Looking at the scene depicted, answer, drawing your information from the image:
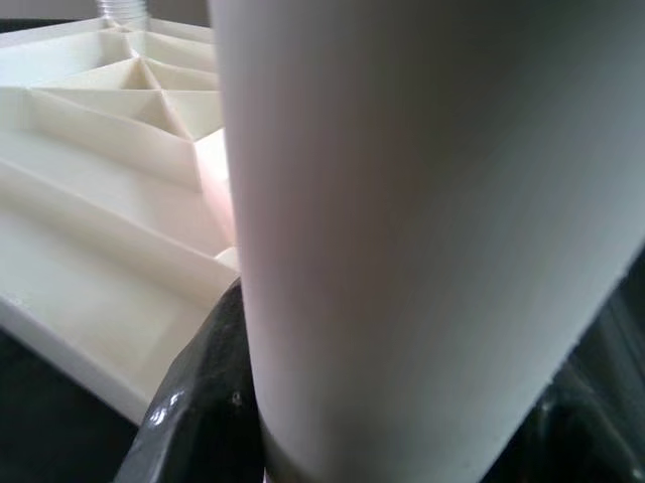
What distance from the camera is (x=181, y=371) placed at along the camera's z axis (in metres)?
0.061

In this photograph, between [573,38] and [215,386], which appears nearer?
[573,38]

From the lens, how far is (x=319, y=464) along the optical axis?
0.057 metres

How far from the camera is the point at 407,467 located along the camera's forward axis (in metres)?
0.056

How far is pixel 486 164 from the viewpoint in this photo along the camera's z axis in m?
0.044

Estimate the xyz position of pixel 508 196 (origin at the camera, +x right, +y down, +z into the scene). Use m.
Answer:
(0.021, -0.005, 0.045)

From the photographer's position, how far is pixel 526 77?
0.040 metres

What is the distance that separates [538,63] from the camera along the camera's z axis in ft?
0.128

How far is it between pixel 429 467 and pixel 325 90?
0.168 ft

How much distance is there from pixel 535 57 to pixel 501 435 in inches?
1.93

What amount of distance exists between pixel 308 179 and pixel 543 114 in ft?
0.085

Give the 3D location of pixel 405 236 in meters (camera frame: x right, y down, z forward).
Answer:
(0.010, 0.000, 0.049)

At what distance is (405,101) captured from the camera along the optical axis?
0.042m

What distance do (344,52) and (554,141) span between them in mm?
24

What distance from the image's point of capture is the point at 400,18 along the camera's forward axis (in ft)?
0.125

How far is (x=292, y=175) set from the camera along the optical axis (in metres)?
0.050

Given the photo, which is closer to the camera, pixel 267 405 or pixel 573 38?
pixel 573 38

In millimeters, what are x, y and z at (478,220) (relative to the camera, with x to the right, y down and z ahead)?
(18, -2, 47)
